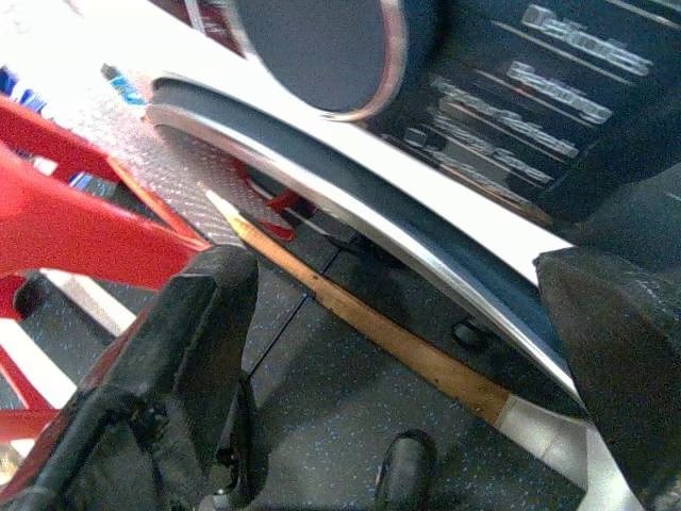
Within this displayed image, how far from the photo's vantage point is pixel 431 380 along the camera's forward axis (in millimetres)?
667

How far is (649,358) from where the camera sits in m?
0.067

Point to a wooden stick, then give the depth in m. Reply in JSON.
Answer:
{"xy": [362, 320], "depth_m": 0.677}

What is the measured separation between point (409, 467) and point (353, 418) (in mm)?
105

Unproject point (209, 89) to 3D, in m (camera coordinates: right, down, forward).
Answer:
(-0.068, -0.083, 0.221)

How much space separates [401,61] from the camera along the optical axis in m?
0.106

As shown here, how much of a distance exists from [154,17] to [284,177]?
0.287ft

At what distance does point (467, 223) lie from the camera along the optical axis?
0.538ft

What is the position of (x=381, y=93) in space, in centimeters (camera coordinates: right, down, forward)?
(1.1, -4.4, 12.1)

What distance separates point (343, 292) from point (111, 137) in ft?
1.568

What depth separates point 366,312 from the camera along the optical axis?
2.239ft

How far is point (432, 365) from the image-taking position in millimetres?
665

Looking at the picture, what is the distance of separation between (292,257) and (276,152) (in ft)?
1.692

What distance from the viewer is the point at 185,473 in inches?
2.64

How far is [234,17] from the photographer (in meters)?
0.130

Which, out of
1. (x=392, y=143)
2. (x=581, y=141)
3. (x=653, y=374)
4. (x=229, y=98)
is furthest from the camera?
(x=229, y=98)

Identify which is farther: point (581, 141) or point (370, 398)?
point (370, 398)

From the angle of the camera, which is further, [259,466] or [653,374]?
[259,466]
